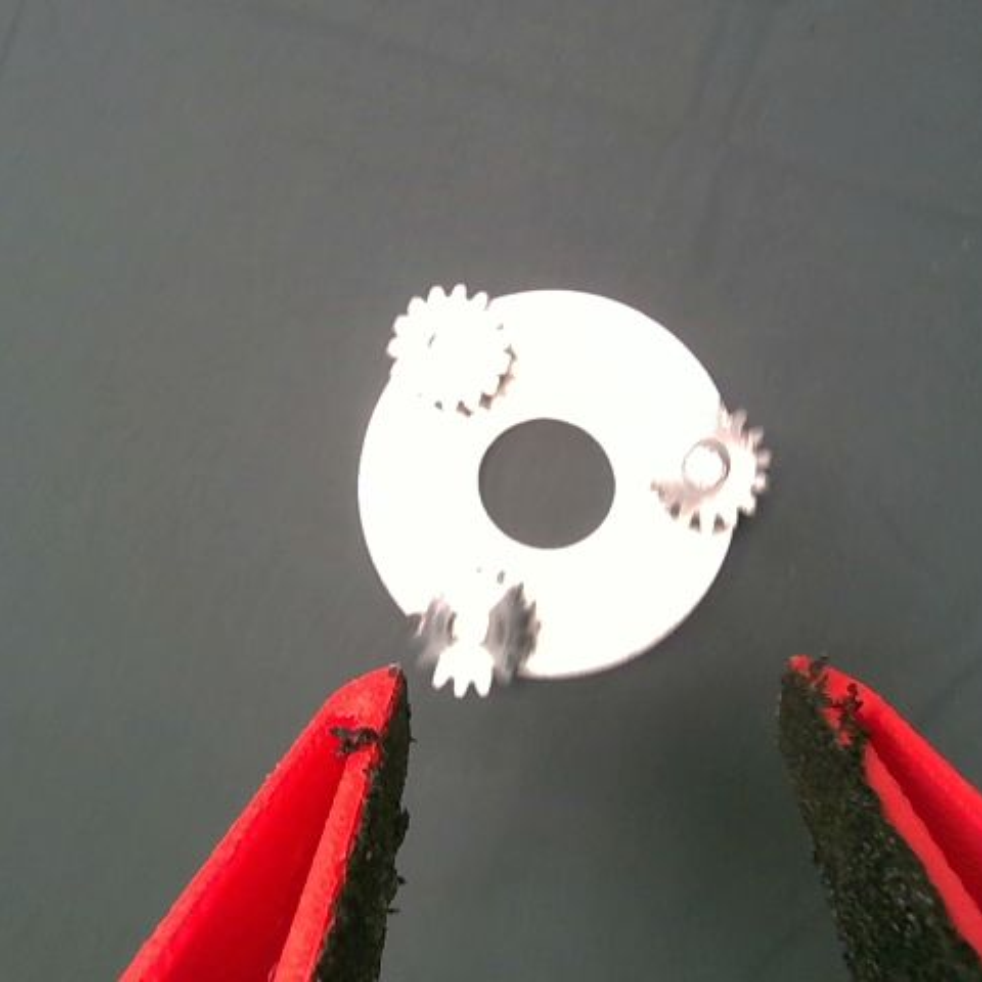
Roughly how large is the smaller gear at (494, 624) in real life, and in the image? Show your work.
Physical size ≈ 4.2 cm
Endpoints: (432, 664), (531, 602)
Size in pixels = √((531 − 432)² + (664 − 602)²) = 117 px
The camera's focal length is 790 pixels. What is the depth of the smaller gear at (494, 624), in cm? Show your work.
Depth = focal length × physical size ÷ size in pixels = 790 × 4.2 ÷ 117 = 28.4 cm
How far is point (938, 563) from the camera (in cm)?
28.3
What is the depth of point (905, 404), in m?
0.285
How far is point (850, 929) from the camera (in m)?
0.076
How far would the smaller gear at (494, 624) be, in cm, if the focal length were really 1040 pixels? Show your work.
Depth = focal length × physical size ÷ size in pixels = 1040 × 4.2 ÷ 117 = 37.3 cm
